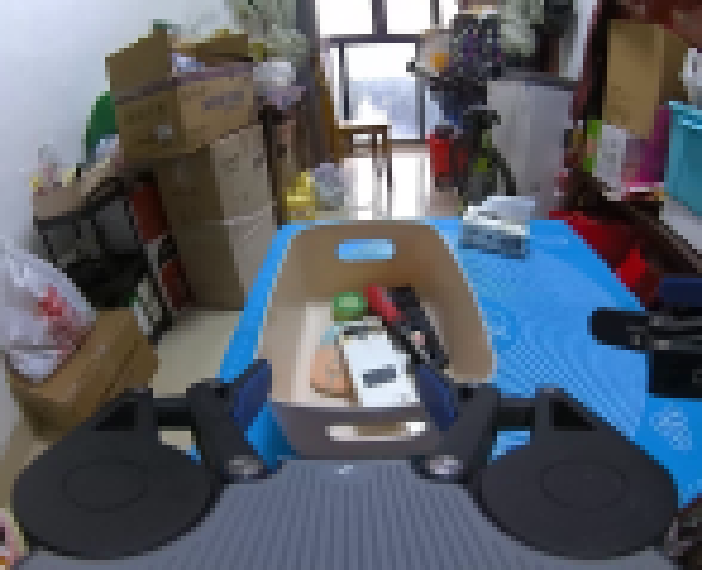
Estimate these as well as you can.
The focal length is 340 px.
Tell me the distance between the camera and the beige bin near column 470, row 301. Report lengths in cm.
Measured from the camera, the beige bin near column 470, row 301 is 32.6 cm away.
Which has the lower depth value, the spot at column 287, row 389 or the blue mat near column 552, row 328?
Of the spot at column 287, row 389 and the blue mat near column 552, row 328, the shallower in depth is the spot at column 287, row 389.
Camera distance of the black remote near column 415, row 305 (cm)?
Looking through the camera, the black remote near column 415, row 305 is about 46.6 cm away.
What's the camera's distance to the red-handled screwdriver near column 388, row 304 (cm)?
The estimated depth of the red-handled screwdriver near column 388, row 304 from the camera is 44.7 cm.
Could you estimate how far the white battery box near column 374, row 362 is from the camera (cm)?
The distance from the camera to the white battery box near column 374, row 362 comes out to 34.9 cm.
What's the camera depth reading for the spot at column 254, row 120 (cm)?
Looking through the camera, the spot at column 254, row 120 is about 114.3 cm away.
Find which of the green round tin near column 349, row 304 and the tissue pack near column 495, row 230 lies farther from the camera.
Between the green round tin near column 349, row 304 and the tissue pack near column 495, row 230, the greater distance from the camera belongs to the tissue pack.
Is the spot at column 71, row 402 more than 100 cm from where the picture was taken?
no
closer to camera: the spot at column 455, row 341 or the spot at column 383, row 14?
Measured from the camera, the closer of the spot at column 455, row 341 and the spot at column 383, row 14 is the spot at column 455, row 341.
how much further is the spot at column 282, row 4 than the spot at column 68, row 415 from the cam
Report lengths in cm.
How much farther the spot at column 282, row 4 is than the spot at column 68, row 415 from the camera: 79.2 cm.
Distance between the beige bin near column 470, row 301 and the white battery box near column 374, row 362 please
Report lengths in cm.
Measured point to point, the beige bin near column 470, row 301 and the white battery box near column 374, row 362 are 11.7 cm apart.
